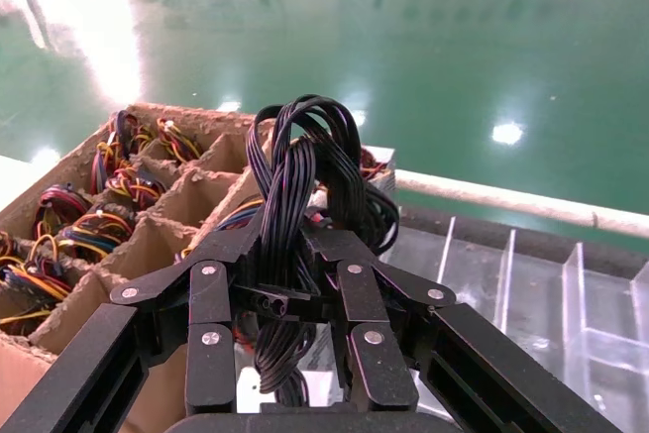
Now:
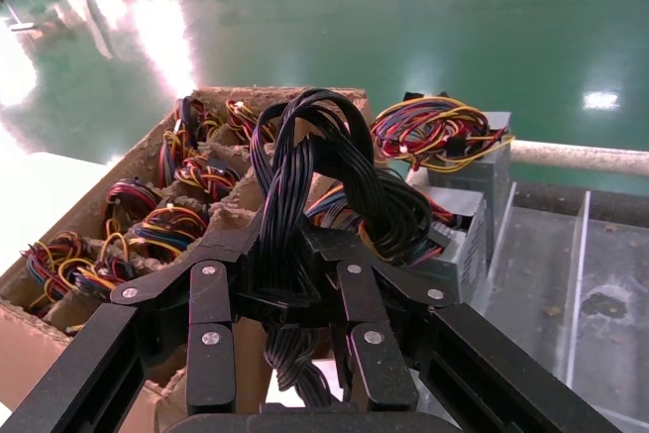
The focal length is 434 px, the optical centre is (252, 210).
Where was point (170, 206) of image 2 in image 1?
[100, 212]
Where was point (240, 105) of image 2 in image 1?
[170, 124]
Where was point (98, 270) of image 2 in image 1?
[27, 268]
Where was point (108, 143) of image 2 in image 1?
[38, 140]
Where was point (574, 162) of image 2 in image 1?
[445, 193]
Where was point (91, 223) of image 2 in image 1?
[22, 224]
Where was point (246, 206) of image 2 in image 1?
[170, 216]
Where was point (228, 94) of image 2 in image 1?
[161, 111]
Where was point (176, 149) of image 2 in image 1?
[109, 159]
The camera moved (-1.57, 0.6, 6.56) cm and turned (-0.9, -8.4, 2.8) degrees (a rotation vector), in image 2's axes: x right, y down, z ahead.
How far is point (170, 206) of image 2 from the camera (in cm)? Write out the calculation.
In image 1: (100, 212)
Lens distortion: small
Corrected for the turn = (100, 212) rotated by (0.9, 8.4, -2.8) degrees = (168, 211)
Disparity in y = 211 - 206 = 5 px, too small to triangulate
Depth ~ 44.5 cm
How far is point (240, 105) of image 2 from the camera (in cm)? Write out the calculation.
In image 1: (170, 124)
Lens distortion: small
Corrected for the turn = (170, 124) rotated by (0.9, 8.4, -2.8) degrees = (230, 121)
Disparity in y = 121 - 105 = 16 px
Pixels from centre = 121 - 210 = -89 px
Depth = (focal length * move down - pixels from centre * move ahead) / disparity = (434 * 0.6 - (-89) * 6.56) / 16 = (260.4 - (-583.84)) / 16 = 844.24 / 16 = 52.8 cm
